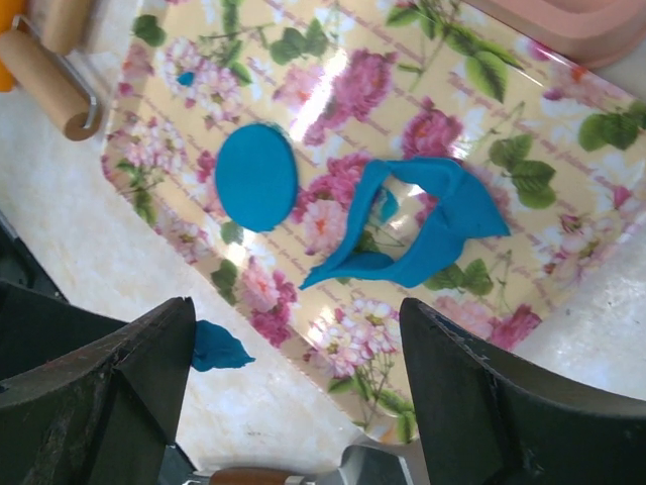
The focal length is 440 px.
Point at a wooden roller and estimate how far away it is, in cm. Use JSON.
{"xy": [39, 75], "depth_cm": 33.4}
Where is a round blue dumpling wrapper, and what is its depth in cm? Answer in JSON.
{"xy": [256, 166], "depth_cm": 26.6}
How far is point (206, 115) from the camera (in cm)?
28.4
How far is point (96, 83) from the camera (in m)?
0.34
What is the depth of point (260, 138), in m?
0.26
